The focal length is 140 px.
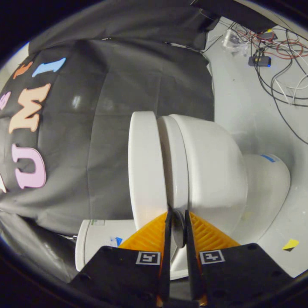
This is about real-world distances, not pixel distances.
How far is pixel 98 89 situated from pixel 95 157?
0.416 m

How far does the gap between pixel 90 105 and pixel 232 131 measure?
2.286ft

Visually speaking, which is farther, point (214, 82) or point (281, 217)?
point (214, 82)

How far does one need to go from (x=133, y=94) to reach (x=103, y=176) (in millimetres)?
505

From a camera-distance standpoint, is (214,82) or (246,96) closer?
(246,96)

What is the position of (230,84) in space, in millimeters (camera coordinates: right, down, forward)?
(314, -357, 471)

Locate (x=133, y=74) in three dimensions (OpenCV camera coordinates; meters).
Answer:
(-0.138, -0.509, 0.673)

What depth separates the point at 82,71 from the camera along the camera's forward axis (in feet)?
2.023

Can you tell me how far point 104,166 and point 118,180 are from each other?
104 millimetres

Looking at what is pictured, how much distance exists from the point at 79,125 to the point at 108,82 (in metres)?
0.300

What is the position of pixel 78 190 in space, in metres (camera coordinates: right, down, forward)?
(-0.409, 0.214, 0.647)

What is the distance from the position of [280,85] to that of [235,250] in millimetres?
430

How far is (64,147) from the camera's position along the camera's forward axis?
24.81 inches

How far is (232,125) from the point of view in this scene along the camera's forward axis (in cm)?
49.0

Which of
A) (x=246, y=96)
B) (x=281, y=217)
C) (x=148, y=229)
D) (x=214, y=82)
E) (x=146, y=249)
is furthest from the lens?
(x=214, y=82)

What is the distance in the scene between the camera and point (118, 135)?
0.677m

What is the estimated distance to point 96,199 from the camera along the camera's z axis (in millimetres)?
665

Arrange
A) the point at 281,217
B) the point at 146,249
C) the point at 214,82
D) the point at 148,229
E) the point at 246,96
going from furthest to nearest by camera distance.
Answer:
the point at 214,82, the point at 246,96, the point at 281,217, the point at 148,229, the point at 146,249

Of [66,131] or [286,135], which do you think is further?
[66,131]

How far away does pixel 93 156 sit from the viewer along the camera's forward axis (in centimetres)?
65.9

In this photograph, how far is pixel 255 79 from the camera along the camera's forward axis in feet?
1.031

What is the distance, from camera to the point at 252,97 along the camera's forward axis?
0.350 meters

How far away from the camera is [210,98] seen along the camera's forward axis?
0.713 meters
